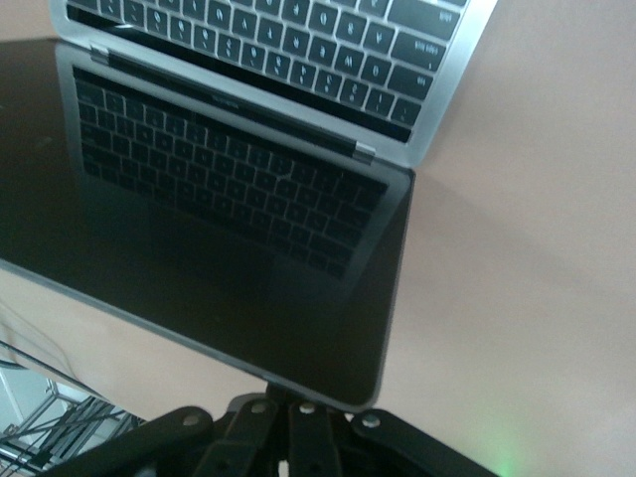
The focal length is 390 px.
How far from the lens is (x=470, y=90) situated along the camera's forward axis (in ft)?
0.822

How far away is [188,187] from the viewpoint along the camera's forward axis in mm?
196

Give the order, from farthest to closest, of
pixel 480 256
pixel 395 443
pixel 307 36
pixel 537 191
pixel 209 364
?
1. pixel 209 364
2. pixel 480 256
3. pixel 537 191
4. pixel 307 36
5. pixel 395 443

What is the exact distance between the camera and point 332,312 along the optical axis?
15.2 cm

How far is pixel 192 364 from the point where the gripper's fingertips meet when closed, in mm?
398

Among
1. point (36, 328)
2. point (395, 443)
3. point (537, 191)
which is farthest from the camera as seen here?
point (36, 328)

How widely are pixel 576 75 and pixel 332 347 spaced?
0.225 m

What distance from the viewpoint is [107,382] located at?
608 millimetres

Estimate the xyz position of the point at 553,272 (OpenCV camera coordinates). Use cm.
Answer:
(18.5, 2.6, 30.3)

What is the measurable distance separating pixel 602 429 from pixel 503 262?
0.739 ft

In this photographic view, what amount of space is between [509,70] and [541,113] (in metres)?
0.036

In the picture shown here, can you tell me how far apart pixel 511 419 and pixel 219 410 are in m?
0.388

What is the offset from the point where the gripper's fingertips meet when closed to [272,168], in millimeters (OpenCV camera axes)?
(-18, -103, 68)

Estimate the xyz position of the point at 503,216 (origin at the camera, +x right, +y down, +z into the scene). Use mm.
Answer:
(138, -18, 290)

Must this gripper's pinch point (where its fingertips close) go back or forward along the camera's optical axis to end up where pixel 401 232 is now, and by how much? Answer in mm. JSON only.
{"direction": "forward", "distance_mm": 47}

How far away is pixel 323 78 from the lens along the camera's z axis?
26.4cm

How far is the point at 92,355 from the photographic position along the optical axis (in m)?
0.573

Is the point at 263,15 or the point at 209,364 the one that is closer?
the point at 263,15

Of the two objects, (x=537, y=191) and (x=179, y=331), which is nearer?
(x=179, y=331)

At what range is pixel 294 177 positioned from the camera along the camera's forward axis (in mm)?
231

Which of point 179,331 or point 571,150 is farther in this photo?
point 571,150

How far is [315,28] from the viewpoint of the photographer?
0.248 meters

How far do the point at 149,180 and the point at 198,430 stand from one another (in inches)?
5.16

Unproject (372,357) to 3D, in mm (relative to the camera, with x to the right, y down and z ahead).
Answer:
(19, 42, 139)

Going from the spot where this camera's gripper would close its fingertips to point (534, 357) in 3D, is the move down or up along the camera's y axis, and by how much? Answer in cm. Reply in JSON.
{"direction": "down", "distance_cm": 4.9}

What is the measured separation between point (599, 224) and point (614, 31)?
0.126 meters

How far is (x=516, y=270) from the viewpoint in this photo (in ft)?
1.019
